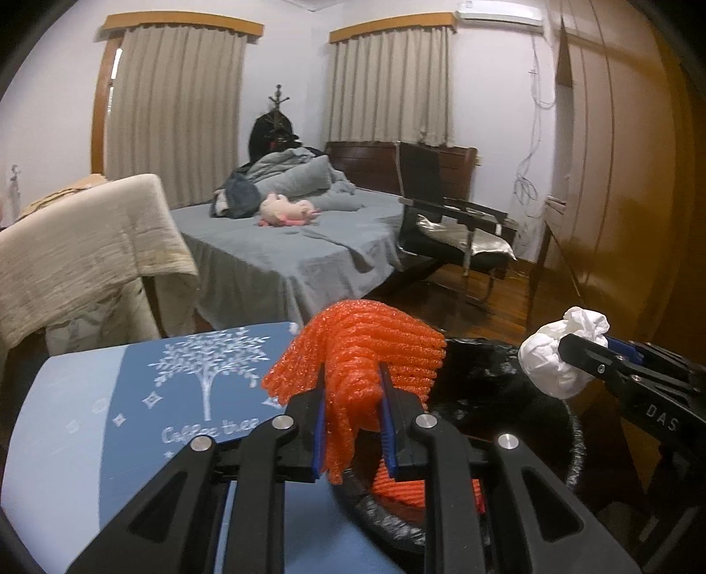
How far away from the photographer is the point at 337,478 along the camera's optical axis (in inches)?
4.08

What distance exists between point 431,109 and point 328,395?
2756mm

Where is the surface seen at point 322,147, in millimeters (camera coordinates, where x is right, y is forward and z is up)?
(-374, 2901, 1863)

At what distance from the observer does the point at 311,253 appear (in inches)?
38.13

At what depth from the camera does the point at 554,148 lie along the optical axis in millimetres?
1574

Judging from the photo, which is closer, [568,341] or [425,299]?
[568,341]

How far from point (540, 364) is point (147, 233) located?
0.79 metres

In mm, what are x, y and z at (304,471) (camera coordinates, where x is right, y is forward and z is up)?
(-13, 63, -47)

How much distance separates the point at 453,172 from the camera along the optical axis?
2.15 meters

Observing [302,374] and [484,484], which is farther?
[302,374]

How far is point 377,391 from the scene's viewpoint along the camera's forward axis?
9.4 cm

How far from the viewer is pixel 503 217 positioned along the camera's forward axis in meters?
1.33

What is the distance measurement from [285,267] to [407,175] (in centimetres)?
80.9

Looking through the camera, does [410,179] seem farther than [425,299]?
No

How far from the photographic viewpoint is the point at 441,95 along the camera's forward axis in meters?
1.90

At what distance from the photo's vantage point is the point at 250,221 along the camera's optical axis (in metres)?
1.39

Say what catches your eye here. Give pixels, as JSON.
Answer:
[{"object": "table", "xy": [66, 419]}]

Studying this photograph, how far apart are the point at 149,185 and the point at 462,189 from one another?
235.0 centimetres
